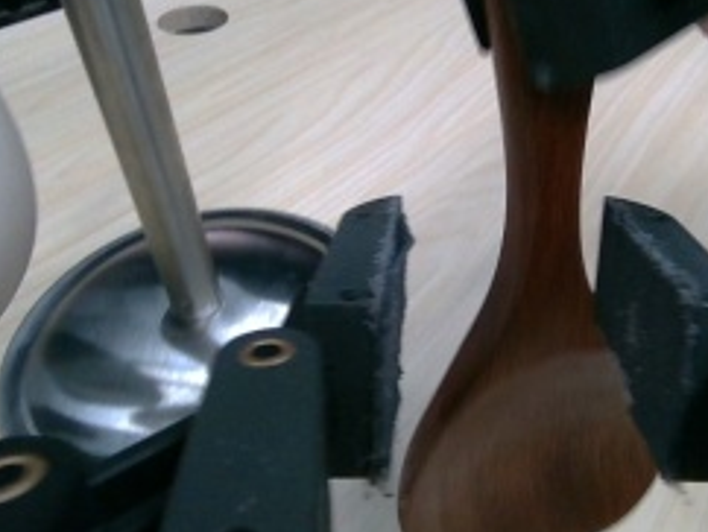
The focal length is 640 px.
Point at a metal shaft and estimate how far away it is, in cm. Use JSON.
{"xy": [177, 247], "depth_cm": 21.2}
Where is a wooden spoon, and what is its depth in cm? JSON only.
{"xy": [528, 463], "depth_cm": 13.7}
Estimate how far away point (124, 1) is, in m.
0.16
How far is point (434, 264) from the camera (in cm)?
29.4
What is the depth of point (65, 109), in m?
0.37
